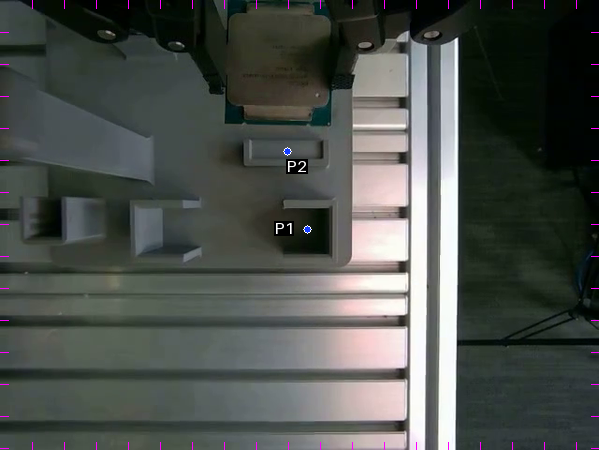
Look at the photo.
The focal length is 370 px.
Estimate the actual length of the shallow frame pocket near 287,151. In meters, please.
0.055 meters, roughly.
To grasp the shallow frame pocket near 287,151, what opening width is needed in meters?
Around 0.019 meters across.
